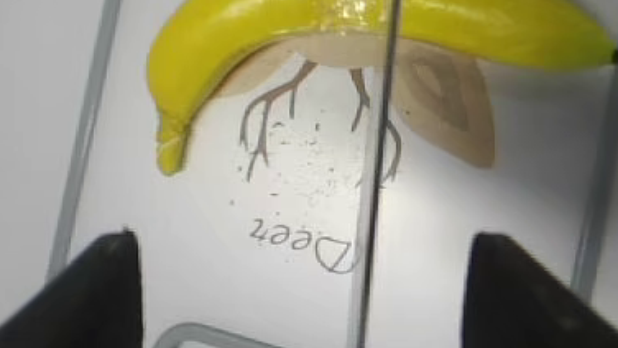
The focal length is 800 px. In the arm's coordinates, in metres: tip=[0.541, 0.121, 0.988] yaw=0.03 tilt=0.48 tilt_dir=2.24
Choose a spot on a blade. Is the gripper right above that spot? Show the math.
Blade: pixel (375, 166)
Spot straight below the gripper: (449, 174)
Error right in the image ~ -0.029 m
Error up in the image ~ 0.002 m
Image right, in the arm's axes = (cos(yaw), sin(yaw)) = (cos(0.03), sin(0.03)) = (1.000, 0.030)
Image up, in the arm's axes = (-sin(yaw), cos(yaw)) = (-0.030, 1.000)
Move = error right * image right + error up * image up = -0.029 * (1.000, 0.030) + 0.002 * (-0.030, 1.000) = (-0.029, 0.001) m
Goal = tip + move = (0.541, 0.121) + (-0.029, 0.001) = (0.512, 0.122) m
Distance to move = sqrt((-0.029)**2 + 0.001**2) = 0.029 m
Lined up (within 0.02 m)? 0.029 >= 0.02, so no
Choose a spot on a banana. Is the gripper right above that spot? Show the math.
Banana: pixel (250, 13)
Spot straight below the gripper: (449, 174)
Error right in the image ~ -0.072 m
Error up in the image ~ 0.062 m
Image right, in the arm's axes = (cos(yaw), sin(yaw)) = (cos(0.03), sin(0.03)) = (1.000, 0.030)
Image up, in the arm's axes = (-sin(yaw), cos(yaw)) = (-0.030, 1.000)
Move = error right * image right + error up * image up = -0.072 * (1.000, 0.030) + 0.062 * (-0.030, 1.000) = (-0.074, 0.060) m
Goal = tip + move = (0.541, 0.121) + (-0.074, 0.060) = (0.467, 0.181) m
Distance to move = sqrt((-0.074)**2 + 0.060**2) = 0.095 m
Lined up (within 0.02 m)? 0.095 >= 0.02, so no
